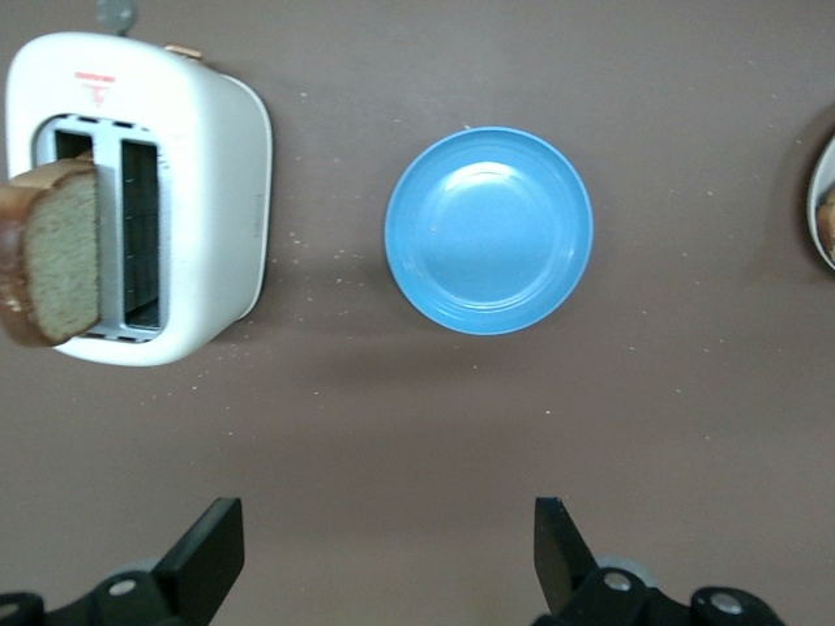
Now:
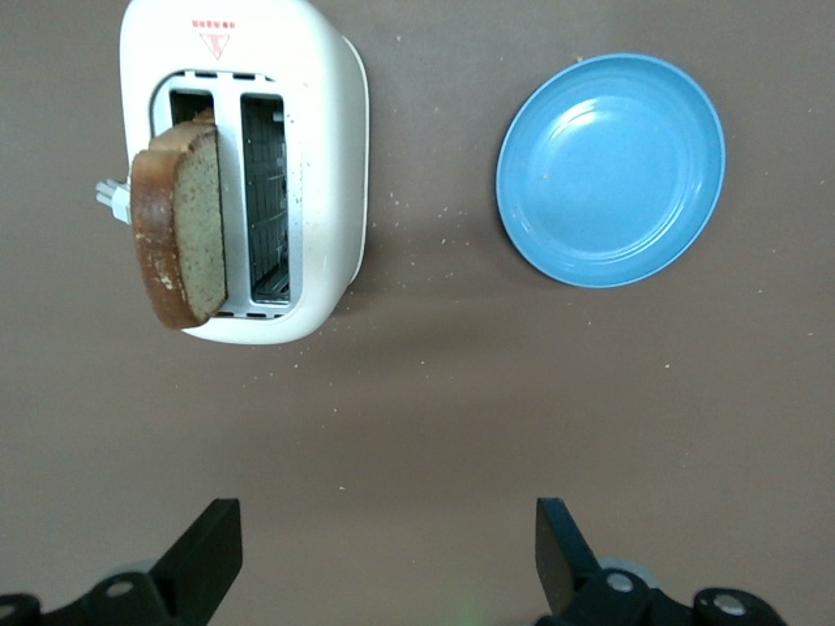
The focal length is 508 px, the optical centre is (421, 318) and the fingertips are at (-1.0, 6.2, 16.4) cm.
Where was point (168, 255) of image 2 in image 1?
[14, 281]
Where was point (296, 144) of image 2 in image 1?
[169, 187]
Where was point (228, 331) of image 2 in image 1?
[97, 352]
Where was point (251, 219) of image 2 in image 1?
[131, 250]
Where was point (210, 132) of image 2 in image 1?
[87, 170]
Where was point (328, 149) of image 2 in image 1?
[198, 194]
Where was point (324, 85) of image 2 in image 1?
[198, 138]
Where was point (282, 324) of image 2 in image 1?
[150, 348]
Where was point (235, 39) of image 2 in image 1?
[115, 92]
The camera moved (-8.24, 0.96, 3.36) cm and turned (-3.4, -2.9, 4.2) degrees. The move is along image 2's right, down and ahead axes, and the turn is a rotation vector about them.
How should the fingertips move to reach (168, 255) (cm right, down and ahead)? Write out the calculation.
Match in image 1: (14, 281)
Lens distortion: small
Corrected for the turn = (14, 281) rotated by (3.4, 2.9, -4.2) degrees = (50, 281)
Parallax in x = 50 − 168 = -118 px
Pixels from centre = 50 − 421 = -371 px
Depth = (focal length × move right − pixels from centre × move ahead) ÷ parallax = (508 × (-8.24) − (-371) × 3.36) ÷ (-118) = (-4185.92 − (-1246.56)) ÷ (-118) = -2939.36 ÷ (-118) = 24.9 cm
Right of the camera ≈ -12.6 cm
Down from the camera ≈ -3.1 cm
From the fingertips = (right, down, depth) − fingertips = (-12.6, -3.1, 24.9) − (-1.0, 6.2, 16.4) = (-11.6, -9.3, 8.5) cm
Would closing now pinch that exact spot? no
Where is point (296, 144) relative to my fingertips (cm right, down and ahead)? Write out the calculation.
Match in image 1: (169, 187)
Lens distortion: small
Corrected for the turn = (169, 187) rotated by (3.4, 2.9, -4.2) degrees = (187, 176)
Parallax in x = 187 − 296 = -109 px
Pixels from centre = 187 − 421 = -234 px
Depth = (focal length × move right − pixels from centre × move ahead) ÷ parallax = (508 × (-8.24) − (-234) × 3.36) ÷ (-109) = (-4185.92 − (-786.24)) ÷ (-109) = -3399.68 ÷ (-109) = 31.2 cm
Right of the camera = (x − centre x) × depth ÷ focal length = (296 − 421) × 31.2 ÷ 508 = -7.7 cm
Down from the camera = (y − centre y) × depth ÷ focal length = (144 − 318) × 31.2 ÷ 508 = -10.7 cm
From the fingertips = (right, down, depth) − fingertips = (-7.7, -10.7, 31.2) − (-1.0, 6.2, 16.4) = (-6.7, -16.9, 14.8) cm
Would closing now pinch that exact spot? no
